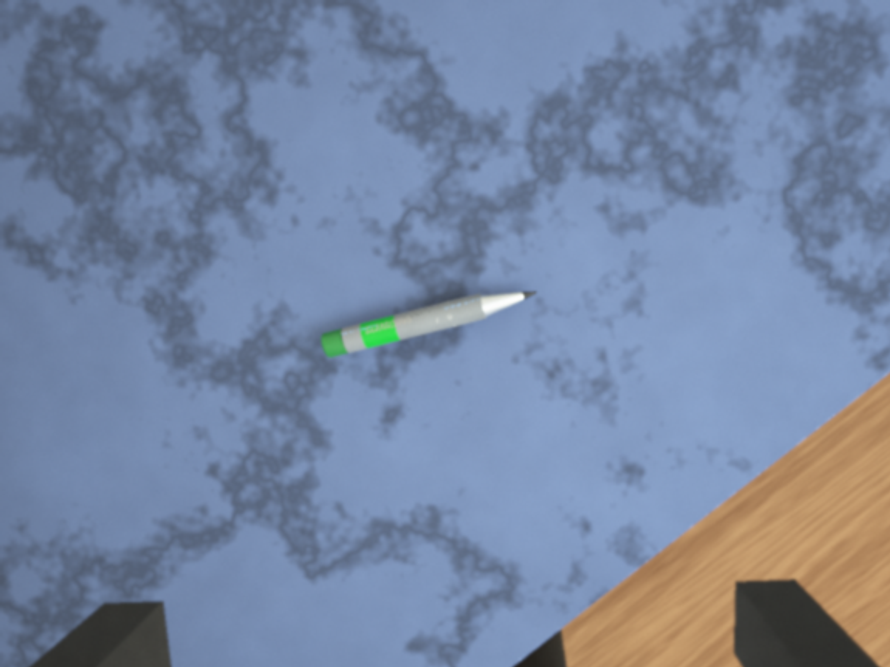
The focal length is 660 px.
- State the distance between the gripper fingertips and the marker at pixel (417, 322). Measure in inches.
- 11.6 inches
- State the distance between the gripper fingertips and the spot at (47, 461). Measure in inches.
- 16.8 inches
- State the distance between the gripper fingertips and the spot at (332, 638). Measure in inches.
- 14.6 inches
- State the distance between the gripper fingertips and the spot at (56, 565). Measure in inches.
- 17.5 inches
